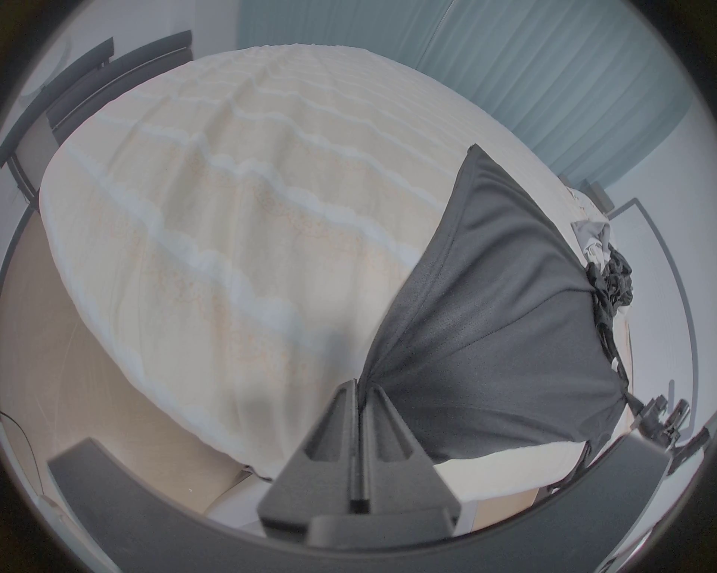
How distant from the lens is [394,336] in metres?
0.106

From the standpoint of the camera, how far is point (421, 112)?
272 millimetres

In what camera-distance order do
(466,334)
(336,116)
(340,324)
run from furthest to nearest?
(336,116) → (466,334) → (340,324)

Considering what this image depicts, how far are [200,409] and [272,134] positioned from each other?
20.4 centimetres

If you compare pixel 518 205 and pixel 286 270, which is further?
pixel 518 205

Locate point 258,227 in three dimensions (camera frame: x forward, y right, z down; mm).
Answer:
(102, -57, -34)

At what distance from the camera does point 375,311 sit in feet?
0.350

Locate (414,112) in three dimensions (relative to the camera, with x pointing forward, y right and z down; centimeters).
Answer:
(25.9, 10.0, -30.3)

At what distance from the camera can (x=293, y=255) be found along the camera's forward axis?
0.341 feet

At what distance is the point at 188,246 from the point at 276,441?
0.113 m

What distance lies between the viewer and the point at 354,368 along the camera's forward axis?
9.3 centimetres

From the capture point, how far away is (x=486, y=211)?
17.5 centimetres

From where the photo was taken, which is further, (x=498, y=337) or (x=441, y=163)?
(x=441, y=163)

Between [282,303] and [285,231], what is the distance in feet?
0.142

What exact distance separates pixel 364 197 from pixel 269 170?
0.073 m

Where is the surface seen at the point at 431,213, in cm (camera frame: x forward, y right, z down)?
(15.3, 6.3, -6.1)

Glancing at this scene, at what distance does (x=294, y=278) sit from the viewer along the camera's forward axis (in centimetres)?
9.9

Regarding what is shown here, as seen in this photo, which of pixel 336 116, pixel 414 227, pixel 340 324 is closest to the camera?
pixel 340 324

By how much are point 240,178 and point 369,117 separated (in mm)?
189

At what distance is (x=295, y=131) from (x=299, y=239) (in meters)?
0.124

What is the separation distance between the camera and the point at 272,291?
3.68 inches

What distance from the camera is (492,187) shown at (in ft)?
0.657
